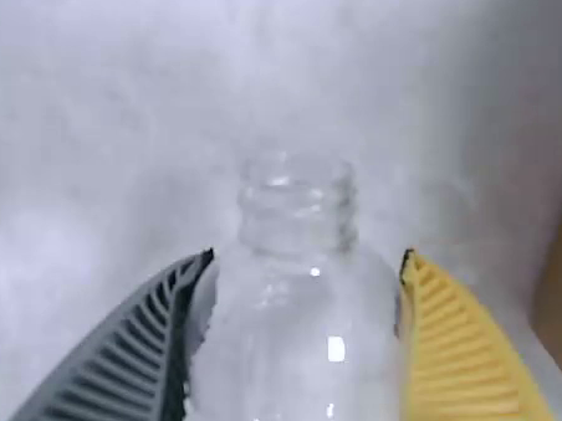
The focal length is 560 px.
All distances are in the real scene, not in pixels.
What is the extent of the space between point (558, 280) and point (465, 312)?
0.047 meters

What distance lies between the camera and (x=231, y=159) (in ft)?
0.454

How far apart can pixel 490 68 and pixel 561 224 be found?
43 mm

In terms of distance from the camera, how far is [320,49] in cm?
12.8

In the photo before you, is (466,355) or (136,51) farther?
(136,51)

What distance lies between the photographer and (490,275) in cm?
14.7

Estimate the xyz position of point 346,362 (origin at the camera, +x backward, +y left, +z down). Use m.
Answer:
(-0.100, -0.011, 0.027)

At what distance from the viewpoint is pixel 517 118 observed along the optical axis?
0.435 ft

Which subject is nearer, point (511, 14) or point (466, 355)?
point (466, 355)

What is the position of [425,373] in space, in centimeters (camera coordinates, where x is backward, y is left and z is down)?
(-9.4, -2.4, 2.7)

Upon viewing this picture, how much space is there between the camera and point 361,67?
0.425 feet

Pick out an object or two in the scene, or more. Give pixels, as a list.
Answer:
- open bottle (297, 321)

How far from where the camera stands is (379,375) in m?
0.098

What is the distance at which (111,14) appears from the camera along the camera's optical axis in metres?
0.127

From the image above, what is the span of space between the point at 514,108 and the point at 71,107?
10.6cm

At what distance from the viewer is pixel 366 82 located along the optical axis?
0.131 meters

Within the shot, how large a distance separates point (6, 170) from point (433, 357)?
11.0 cm
